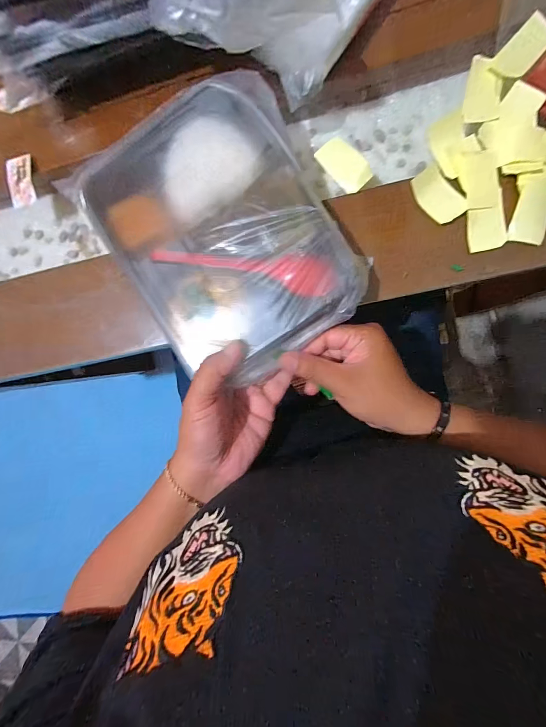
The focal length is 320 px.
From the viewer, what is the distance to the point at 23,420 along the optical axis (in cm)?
139.1

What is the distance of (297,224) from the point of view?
260 mm

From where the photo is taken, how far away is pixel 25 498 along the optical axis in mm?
1417

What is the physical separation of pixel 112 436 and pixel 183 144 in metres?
1.763

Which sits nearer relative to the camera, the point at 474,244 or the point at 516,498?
the point at 516,498

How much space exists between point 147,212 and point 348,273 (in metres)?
0.183

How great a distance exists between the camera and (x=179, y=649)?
0.149 m

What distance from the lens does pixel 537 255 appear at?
0.916ft

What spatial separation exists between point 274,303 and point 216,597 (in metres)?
0.197

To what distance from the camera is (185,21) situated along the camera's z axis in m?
0.232

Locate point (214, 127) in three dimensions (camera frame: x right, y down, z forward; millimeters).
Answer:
(-51, -204, 272)

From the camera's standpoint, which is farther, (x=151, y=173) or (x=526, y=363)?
(x=526, y=363)

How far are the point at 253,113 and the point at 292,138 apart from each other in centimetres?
9.4

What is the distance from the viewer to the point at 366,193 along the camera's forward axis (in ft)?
0.980

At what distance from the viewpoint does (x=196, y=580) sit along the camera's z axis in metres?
0.174

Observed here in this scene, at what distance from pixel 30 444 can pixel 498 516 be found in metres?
1.765

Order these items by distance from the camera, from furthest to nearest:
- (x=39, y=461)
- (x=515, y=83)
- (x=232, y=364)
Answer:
(x=39, y=461) → (x=515, y=83) → (x=232, y=364)

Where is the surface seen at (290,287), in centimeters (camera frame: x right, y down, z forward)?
(1.4, -6.2, 25.8)

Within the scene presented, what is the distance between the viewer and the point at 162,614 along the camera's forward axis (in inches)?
6.48

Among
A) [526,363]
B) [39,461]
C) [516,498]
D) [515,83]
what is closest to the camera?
[516,498]

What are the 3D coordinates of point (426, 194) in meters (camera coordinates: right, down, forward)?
(0.140, -0.155, 0.288)

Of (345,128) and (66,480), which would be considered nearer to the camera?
(345,128)

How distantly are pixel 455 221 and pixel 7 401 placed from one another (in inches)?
65.65
